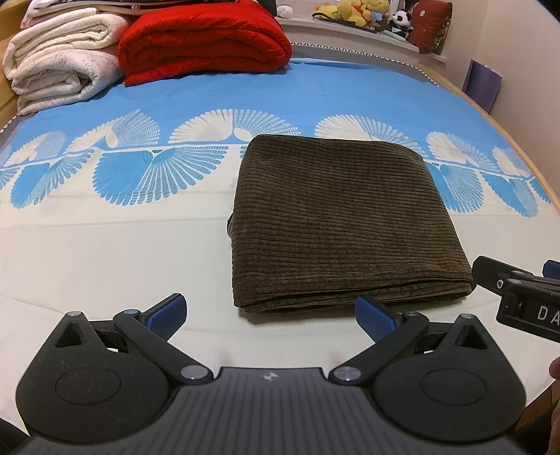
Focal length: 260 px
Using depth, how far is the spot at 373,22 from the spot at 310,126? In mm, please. That's roughly 1201 millimeters.
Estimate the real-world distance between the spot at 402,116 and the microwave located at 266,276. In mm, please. I can't find the microwave in this picture.
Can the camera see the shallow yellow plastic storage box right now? No
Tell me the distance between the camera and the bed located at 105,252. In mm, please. 324 millimeters or so.
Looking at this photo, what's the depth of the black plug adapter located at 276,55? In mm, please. This photo doesn't show any black plug adapter.
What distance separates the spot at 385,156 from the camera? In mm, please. Maybe 377 millimeters.
